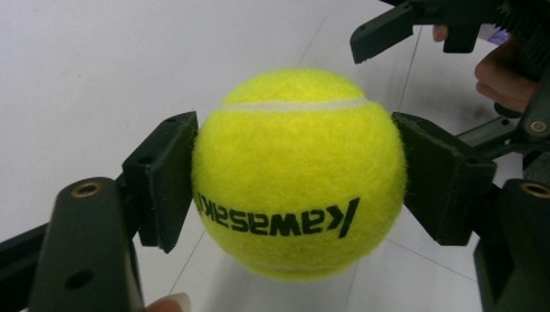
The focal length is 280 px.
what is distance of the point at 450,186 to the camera It's about 8 cm away.
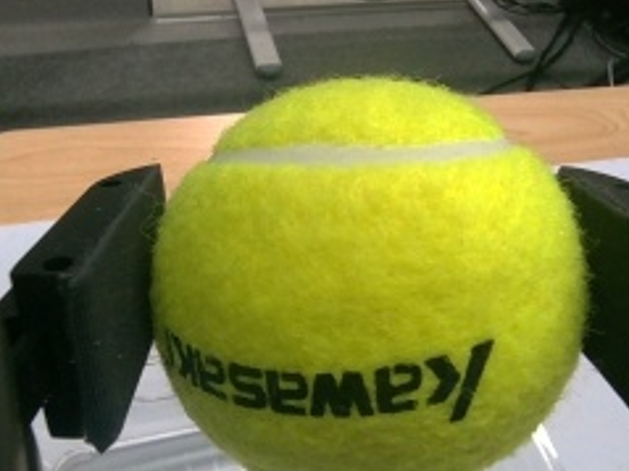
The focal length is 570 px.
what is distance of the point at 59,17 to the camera It's about 165 cm away.
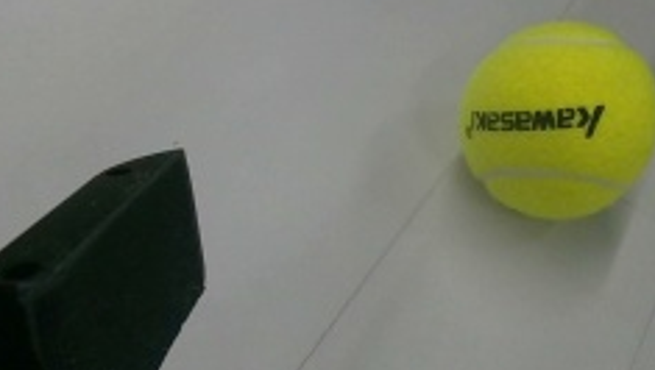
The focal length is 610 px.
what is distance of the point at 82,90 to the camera It's about 24 cm away.
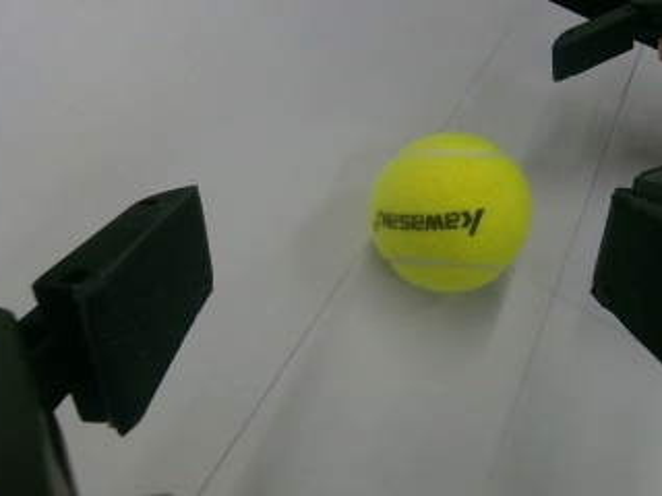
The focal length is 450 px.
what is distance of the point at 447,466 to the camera It's about 17 cm away.
